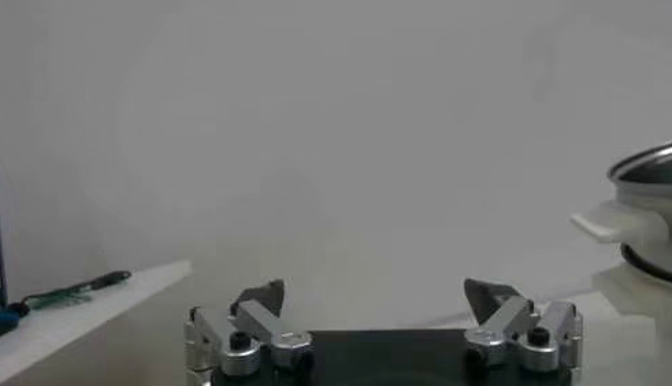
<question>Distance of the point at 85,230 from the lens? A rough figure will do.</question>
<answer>840 millimeters.</answer>
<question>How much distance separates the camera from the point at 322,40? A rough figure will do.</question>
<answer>717 millimeters.</answer>
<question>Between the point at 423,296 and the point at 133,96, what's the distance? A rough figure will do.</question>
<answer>604 millimeters.</answer>
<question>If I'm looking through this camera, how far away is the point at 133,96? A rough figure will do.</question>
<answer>786 millimeters.</answer>
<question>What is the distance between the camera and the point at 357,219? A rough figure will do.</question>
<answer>751 millimeters.</answer>
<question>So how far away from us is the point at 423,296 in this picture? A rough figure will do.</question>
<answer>754 millimeters.</answer>
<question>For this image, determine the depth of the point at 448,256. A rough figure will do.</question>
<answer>736 millimeters.</answer>
